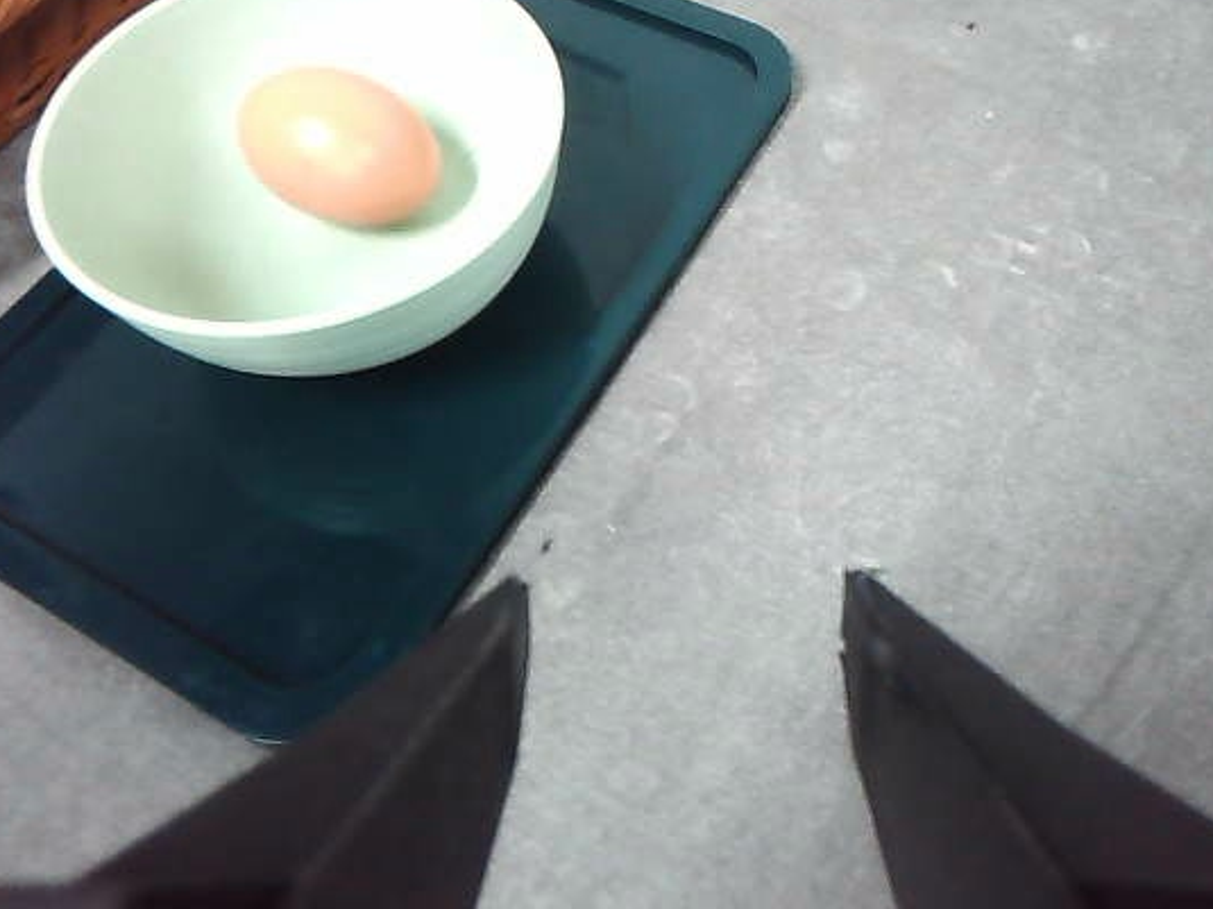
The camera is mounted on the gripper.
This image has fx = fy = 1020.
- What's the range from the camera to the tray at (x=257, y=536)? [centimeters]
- 26.5 centimeters
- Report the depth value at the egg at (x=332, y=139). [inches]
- 11.1 inches
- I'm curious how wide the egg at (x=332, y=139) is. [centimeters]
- 5.8 centimeters
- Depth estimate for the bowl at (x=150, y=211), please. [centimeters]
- 27.9 centimeters
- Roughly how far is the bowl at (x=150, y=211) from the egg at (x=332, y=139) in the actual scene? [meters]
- 0.052 meters
